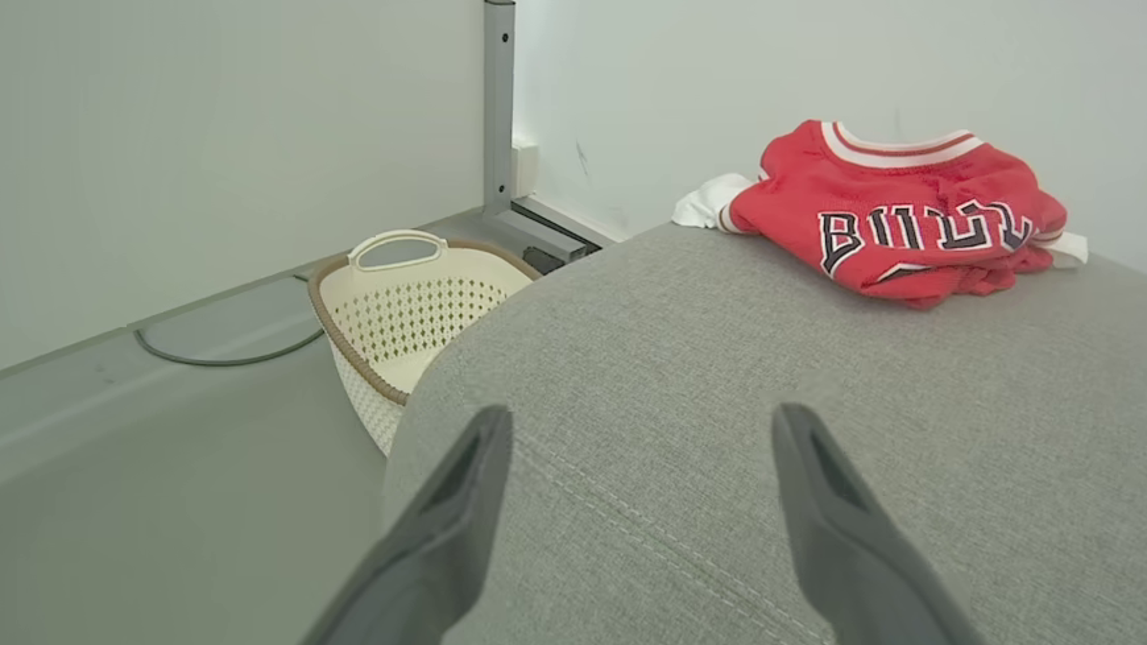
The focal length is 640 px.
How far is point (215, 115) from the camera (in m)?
0.672
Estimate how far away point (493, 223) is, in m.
1.063
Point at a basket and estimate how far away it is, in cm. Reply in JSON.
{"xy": [396, 309], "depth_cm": 79.4}
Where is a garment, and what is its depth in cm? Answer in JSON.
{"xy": [923, 219], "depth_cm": 36.9}
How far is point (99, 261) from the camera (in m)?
0.644
